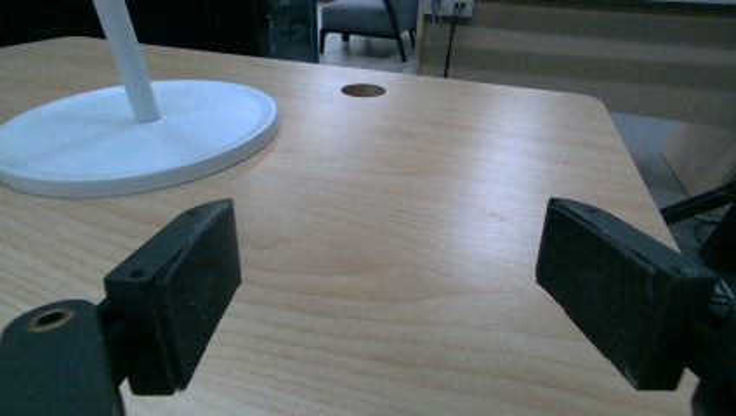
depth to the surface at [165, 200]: 23.2 cm
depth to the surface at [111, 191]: 23.2 cm
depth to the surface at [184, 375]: 7.0 cm
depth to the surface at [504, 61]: 140.1 cm
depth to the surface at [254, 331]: 15.4 cm
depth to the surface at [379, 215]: 22.3 cm
